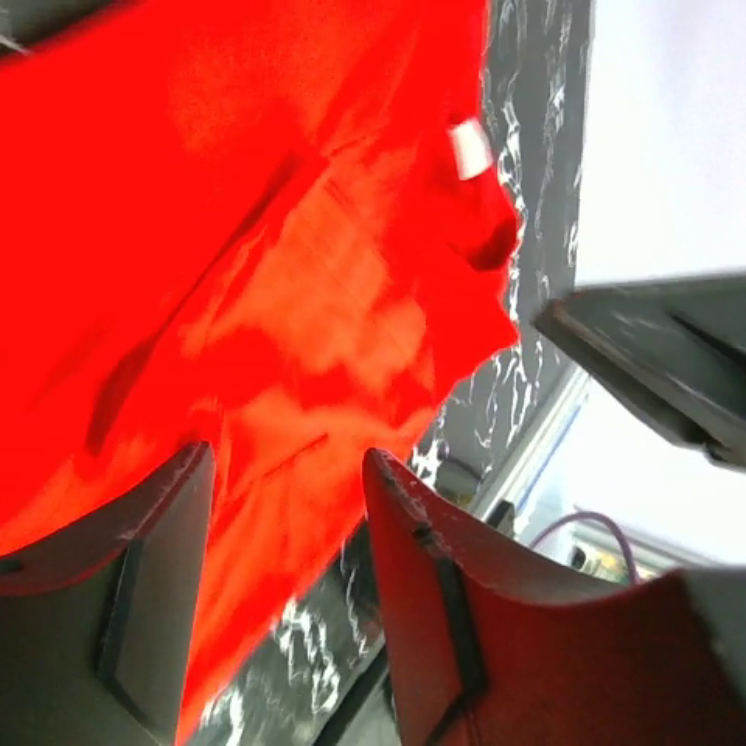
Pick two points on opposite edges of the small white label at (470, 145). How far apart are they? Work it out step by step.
Physical size ≈ 2.5 cm
Endpoints: (465, 121), (477, 174)
Apparent size = √((477 - 465)² + (174 - 121)²) = 54 px
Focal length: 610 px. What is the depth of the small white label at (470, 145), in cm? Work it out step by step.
Depth = focal length · physical size / apparent size = 610 · 2.5 / 54 = 28.2 cm
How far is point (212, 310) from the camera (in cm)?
19.1
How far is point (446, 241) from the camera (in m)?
0.30
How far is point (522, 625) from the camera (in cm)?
5.1
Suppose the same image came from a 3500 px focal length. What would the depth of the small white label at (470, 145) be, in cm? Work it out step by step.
Depth = focal length · physical size / apparent size = 3500 · 2.5 / 54 = 162.0 cm
